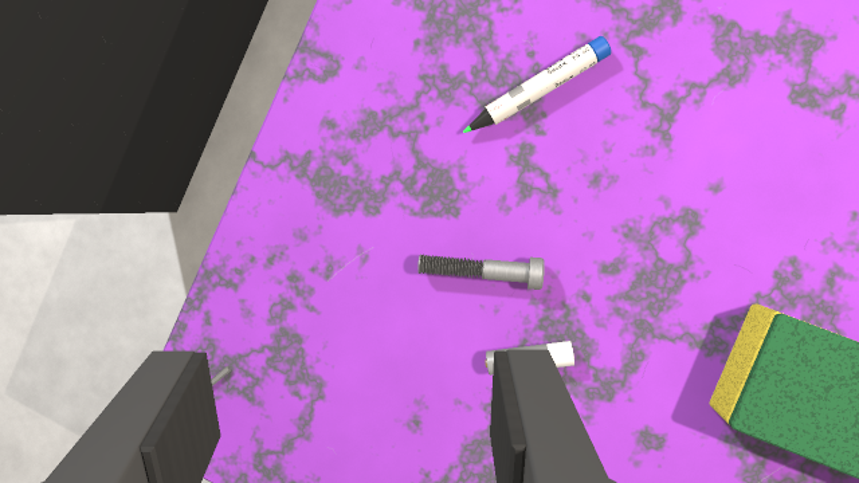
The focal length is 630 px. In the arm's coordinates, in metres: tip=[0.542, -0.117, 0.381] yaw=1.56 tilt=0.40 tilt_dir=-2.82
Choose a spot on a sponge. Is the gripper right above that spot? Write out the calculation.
Sponge: pixel (793, 388)
Going straight down, the gripper lands at: (471, 251)
Gap right in the image ≈ 0.168 m
Gap up in the image ≈ -0.066 m
Image right, in the arm's axes = (cos(yaw), sin(yaw)) = (cos(1.56), sin(1.56)) = (0.011, 1.000)
Image up, in the arm's axes = (-sin(yaw), cos(yaw)) = (-1.000, 0.011)
Move = gap right · image right + gap up · image up = 0.168 · (0.011, 1.000) + (-0.066) · (-1.000, 0.011) = (0.068, 0.167) m
New position = tip + move = (0.542, -0.117) + (0.068, 0.167) = (0.610, 0.050) m
Distance to move = √(0.068² + 0.167²) = 0.180 m
Lined up (within 0.02 m)? 0.180 ≥ 0.02, so no
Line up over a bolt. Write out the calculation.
Bolt: pixel (486, 269)
Going straight down, the gripper lands at: (471, 251)
Gap right in the image ≈ 0.010 m
Gap up in the image ≈ -0.009 m
Image right, in the arm's axes = (cos(yaw), sin(yaw)) = (cos(1.56), sin(1.56)) = (0.011, 1.000)
Image up, in the arm's axes = (-sin(yaw), cos(yaw)) = (-1.000, 0.011)
Move = gap right · image right + gap up · image up = 0.010 · (0.011, 1.000) + (-0.009) · (-1.000, 0.011) = (0.009, 0.010) m
New position = tip + move = (0.542, -0.117) + (0.009, 0.010) = (0.551, -0.107) m
Distance to move = √(0.009² + 0.010²) = 0.013 m
Lined up already (within 0.02 m)? 0.013 < 0.02, so yes
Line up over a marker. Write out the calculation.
Marker: pixel (542, 83)
Going straight down, the gripper lands at: (471, 251)
Gap right in the image ≈ 0.041 m
Gap up in the image ≈ 0.096 m
Image right, in the arm's axes = (cos(yaw), sin(yaw)) = (cos(1.56), sin(1.56)) = (0.011, 1.000)
Image up, in the arm's axes = (-sin(yaw), cos(yaw)) = (-1.000, 0.011)
Move = gap right · image right + gap up · image up = 0.041 · (0.011, 1.000) + 0.096 · (-1.000, 0.011) = (-0.096, 0.042) m
New position = tip + move = (0.542, -0.117) + (-0.096, 0.042) = (0.446, -0.075) m
Distance to move = √((-0.096)² + 0.042²) = 0.105 m
Lined up already (within 0.02 m)? 0.105 ≥ 0.02, so no
